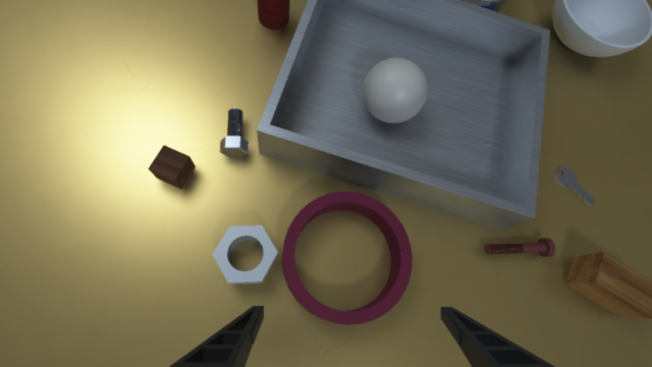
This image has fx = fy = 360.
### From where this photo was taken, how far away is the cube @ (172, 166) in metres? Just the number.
0.261

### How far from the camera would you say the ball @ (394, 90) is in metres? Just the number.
0.273

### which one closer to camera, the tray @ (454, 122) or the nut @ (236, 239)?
nut

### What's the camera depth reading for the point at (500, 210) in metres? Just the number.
0.266

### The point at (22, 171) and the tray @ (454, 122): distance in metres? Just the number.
0.348

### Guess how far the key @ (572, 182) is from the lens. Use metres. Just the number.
0.323

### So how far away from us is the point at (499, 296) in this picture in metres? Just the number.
0.285

